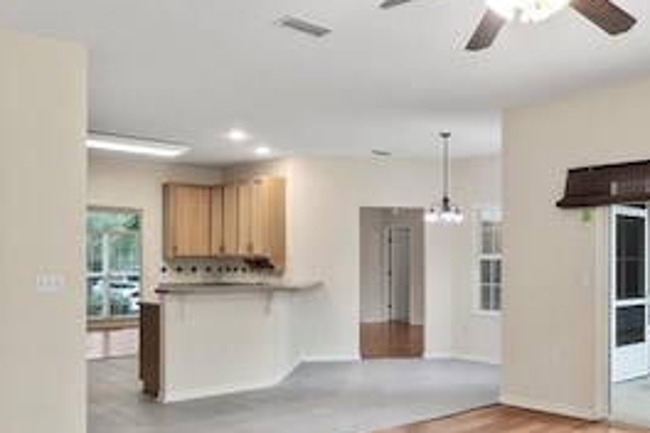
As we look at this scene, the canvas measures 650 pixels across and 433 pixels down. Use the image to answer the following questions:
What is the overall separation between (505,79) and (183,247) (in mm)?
6391

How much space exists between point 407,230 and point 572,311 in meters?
7.68

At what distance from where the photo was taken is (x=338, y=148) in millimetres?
8436

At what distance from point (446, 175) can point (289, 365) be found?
11.0 ft

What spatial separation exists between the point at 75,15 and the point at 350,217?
5.29m

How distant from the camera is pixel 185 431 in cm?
505

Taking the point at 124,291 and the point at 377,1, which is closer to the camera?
the point at 377,1

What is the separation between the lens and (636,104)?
4970 millimetres

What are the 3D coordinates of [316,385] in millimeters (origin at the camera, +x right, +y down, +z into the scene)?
(-53, 1857, 6987)

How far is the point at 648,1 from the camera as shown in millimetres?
3472

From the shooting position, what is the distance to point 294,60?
4.85m

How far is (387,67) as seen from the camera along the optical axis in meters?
4.92

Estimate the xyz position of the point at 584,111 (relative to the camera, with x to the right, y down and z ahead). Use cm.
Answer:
(224, -89, 536)

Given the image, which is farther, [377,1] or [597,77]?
[597,77]

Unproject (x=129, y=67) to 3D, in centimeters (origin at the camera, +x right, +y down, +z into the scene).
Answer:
(-141, -109, 522)

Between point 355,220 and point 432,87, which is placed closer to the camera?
point 432,87

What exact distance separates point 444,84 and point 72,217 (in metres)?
2.94

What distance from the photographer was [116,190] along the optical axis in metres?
9.98

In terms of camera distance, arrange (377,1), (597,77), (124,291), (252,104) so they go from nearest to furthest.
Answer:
(377,1) < (597,77) < (252,104) < (124,291)

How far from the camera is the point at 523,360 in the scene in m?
5.70

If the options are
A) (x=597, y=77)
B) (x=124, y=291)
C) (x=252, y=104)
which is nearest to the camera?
(x=597, y=77)

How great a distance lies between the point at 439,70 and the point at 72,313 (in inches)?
122

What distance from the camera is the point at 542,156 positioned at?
5.68 metres
